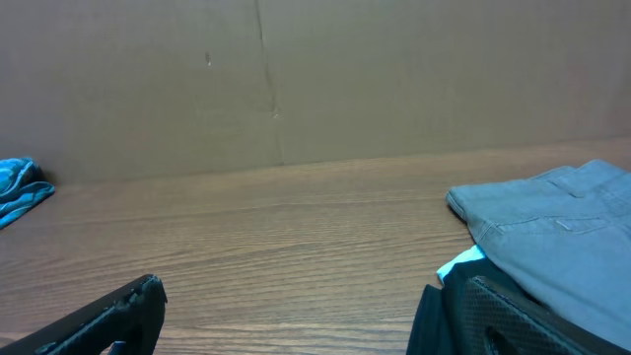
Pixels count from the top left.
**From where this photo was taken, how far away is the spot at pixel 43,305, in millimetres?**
Close to 367mm.

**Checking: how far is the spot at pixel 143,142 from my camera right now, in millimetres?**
635mm or so.

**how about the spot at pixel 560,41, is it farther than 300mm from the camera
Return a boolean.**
True

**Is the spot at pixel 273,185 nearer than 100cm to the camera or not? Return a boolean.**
True

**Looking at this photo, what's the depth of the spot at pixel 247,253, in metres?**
It's about 0.406m away.

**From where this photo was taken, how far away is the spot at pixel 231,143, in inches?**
Approximately 24.7in.

